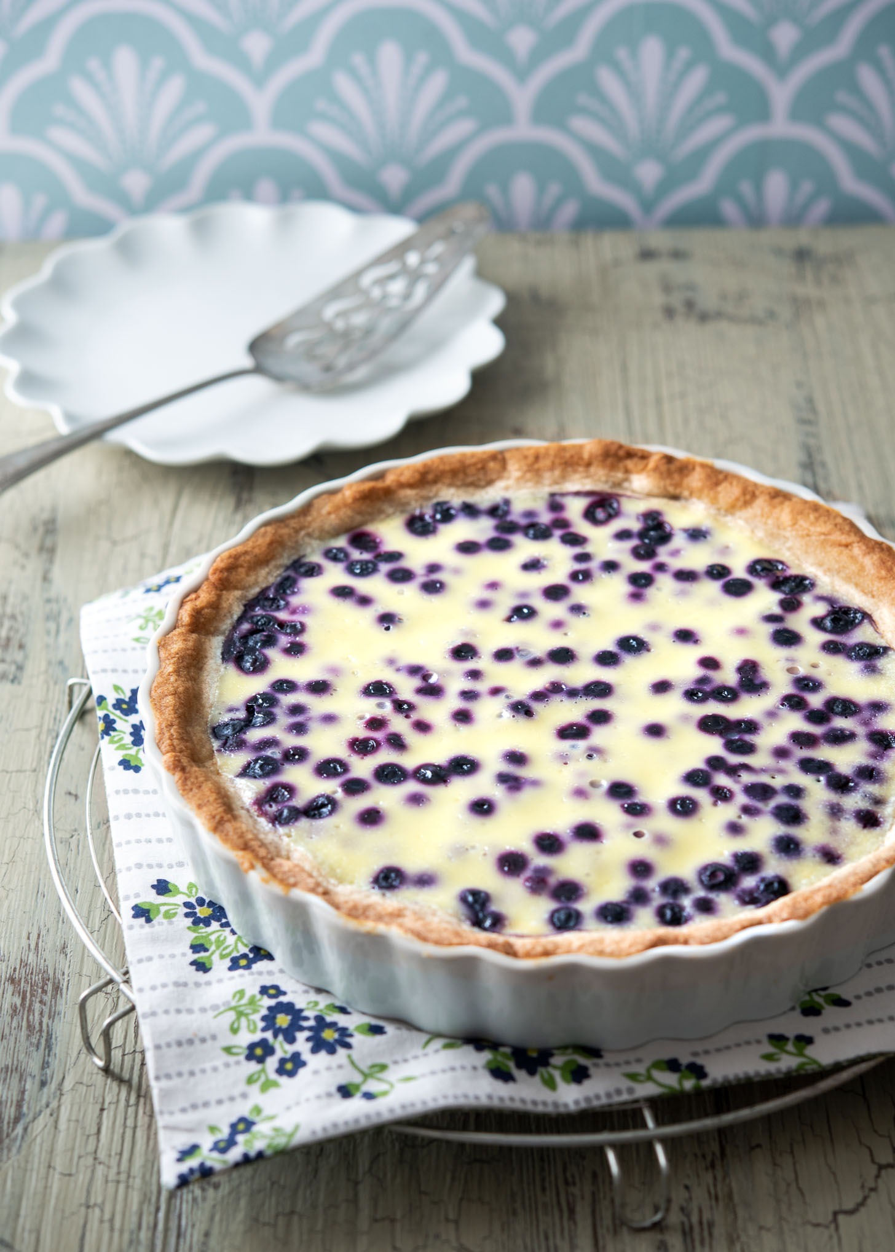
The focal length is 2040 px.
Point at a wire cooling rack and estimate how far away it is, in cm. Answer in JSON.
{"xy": [413, 1130], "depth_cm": 66.4}
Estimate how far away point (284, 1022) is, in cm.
69.8
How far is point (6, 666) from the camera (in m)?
0.91
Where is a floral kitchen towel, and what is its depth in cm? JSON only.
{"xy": [326, 1049], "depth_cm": 68.7}
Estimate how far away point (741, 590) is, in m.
0.82
